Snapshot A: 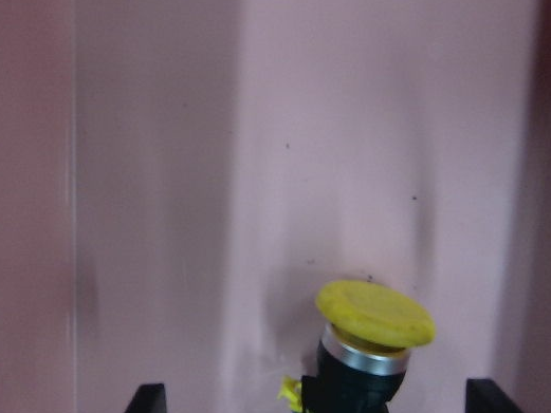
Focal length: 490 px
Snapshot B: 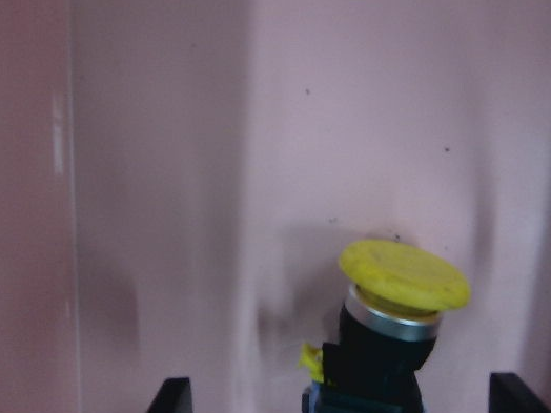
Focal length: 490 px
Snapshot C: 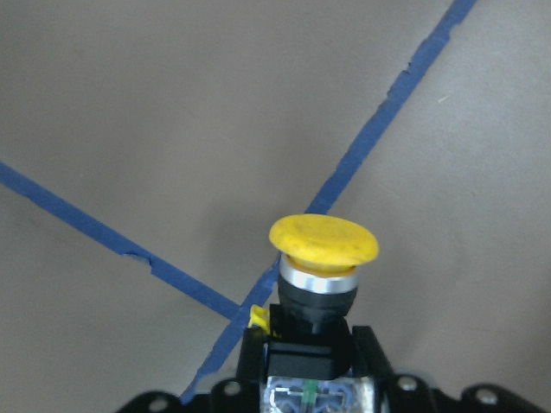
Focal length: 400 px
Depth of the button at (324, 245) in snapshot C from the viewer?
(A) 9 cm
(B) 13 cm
(B) 13 cm
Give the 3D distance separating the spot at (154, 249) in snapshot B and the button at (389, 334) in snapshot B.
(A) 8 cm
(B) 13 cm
(A) 8 cm
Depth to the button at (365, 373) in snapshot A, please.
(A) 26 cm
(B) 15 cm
(B) 15 cm
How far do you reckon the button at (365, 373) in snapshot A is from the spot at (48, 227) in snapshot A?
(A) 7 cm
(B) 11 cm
(B) 11 cm
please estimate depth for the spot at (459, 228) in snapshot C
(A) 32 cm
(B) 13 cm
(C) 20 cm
(C) 20 cm
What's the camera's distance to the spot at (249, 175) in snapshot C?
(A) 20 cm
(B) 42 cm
(A) 20 cm
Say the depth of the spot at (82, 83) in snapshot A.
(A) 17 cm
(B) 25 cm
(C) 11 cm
(A) 17 cm
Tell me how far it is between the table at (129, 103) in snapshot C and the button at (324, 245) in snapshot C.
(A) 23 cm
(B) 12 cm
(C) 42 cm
(B) 12 cm
